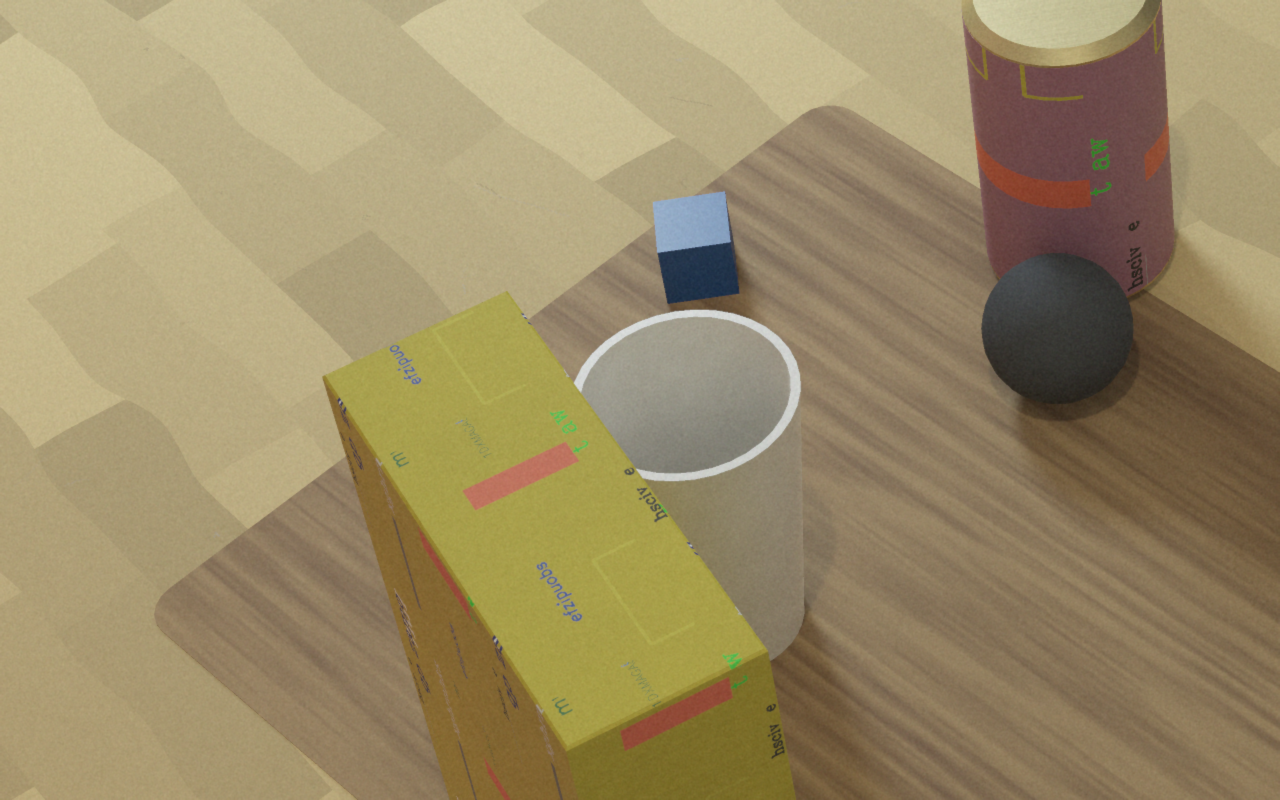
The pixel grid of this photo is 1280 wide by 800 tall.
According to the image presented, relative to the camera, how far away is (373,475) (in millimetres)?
1004

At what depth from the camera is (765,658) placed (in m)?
0.924

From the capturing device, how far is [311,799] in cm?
119.0

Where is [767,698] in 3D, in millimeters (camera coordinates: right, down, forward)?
(32, 76, 935)

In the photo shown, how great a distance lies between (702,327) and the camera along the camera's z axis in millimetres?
1164

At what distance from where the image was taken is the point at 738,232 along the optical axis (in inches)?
52.72

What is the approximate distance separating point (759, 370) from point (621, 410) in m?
0.046

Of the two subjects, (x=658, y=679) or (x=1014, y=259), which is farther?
(x=1014, y=259)

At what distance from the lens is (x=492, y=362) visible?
1005 millimetres

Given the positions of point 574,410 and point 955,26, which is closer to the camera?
point 574,410

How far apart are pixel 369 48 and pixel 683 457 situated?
310 millimetres

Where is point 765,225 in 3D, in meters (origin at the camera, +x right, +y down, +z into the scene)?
(0.046, -0.063, 1.339)

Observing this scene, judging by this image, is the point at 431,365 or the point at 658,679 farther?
the point at 431,365

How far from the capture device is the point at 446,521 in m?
0.967

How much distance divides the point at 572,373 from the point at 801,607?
5.80 inches

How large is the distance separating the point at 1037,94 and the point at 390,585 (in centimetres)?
29.4

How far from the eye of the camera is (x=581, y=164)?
1376 millimetres

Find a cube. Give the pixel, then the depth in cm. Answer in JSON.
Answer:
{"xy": [695, 247], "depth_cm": 130.0}

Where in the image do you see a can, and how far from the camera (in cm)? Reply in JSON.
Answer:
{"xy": [1072, 132], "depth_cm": 122.2}
